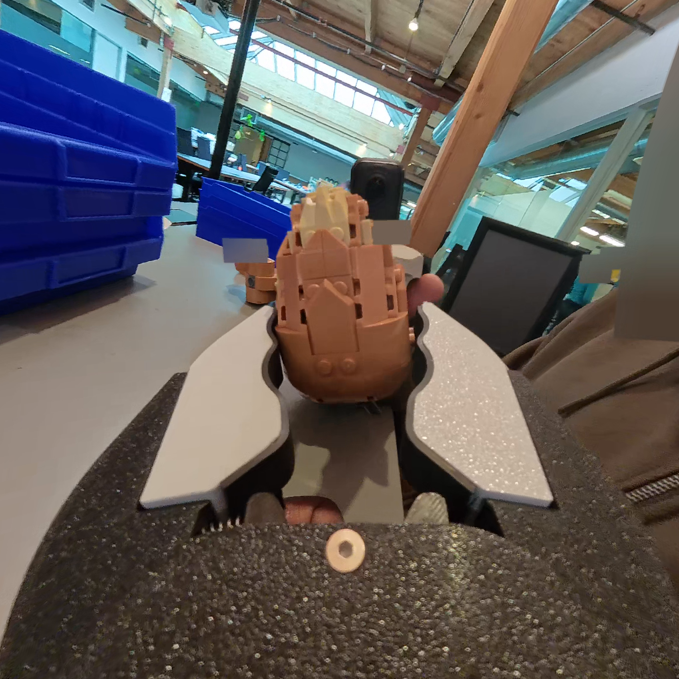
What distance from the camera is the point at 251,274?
0.406 meters

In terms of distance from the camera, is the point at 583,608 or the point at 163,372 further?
the point at 163,372

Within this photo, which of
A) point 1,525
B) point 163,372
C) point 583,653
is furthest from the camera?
point 163,372

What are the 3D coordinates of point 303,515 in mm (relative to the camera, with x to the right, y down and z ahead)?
(-18, 89, 168)

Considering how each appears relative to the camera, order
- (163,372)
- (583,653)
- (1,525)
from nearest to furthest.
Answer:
1. (583,653)
2. (1,525)
3. (163,372)

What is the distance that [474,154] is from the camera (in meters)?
1.470

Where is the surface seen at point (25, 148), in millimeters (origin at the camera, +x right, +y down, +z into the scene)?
(-178, -109, 186)

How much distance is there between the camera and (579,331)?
29.8 centimetres

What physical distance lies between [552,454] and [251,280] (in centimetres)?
38.2

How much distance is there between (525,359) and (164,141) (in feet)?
1.466

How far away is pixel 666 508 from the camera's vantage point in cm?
15.5

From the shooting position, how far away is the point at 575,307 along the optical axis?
1853 millimetres

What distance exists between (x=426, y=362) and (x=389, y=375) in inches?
0.61

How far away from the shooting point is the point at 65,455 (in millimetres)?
168

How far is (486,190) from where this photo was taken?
4640mm

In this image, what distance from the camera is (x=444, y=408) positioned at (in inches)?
3.11

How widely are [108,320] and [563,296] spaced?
0.849m

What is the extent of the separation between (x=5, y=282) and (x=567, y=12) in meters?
3.315

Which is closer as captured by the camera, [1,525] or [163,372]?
[1,525]

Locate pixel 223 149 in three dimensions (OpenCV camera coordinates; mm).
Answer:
(-498, -824, 1387)

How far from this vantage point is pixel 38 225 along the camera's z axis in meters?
0.217

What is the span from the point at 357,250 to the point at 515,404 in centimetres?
6.2
